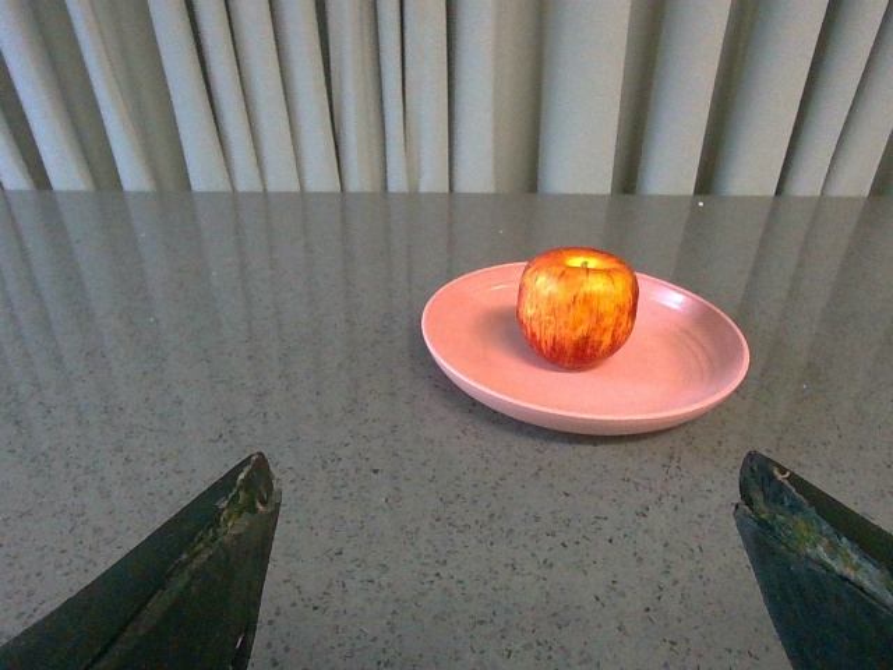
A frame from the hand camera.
Question: If this photo were mirrored left to right, would the part of the plate near <684, 359> end up on the left half?
Answer: yes

Question: Would the plate near <684, 359> sit on the right once the photo is rotated through 180 degrees?
Answer: no

Question: Turned upside down, would this picture show the apple on the gripper's left?
Answer: yes

